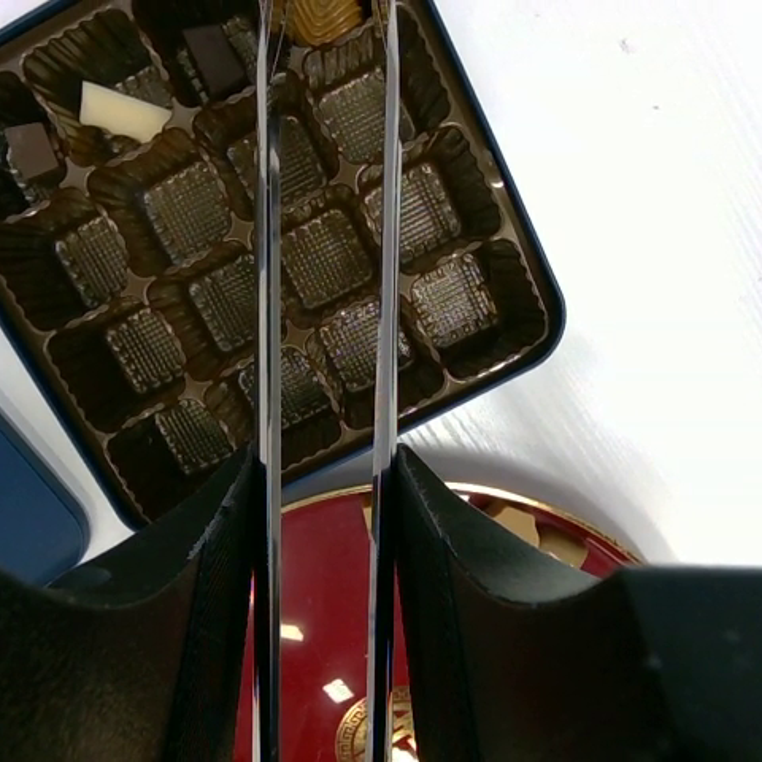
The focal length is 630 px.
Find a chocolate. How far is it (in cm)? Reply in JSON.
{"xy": [218, 64], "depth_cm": 23.0}
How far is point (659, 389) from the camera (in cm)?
28.5
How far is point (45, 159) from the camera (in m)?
0.237
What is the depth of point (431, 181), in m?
0.259
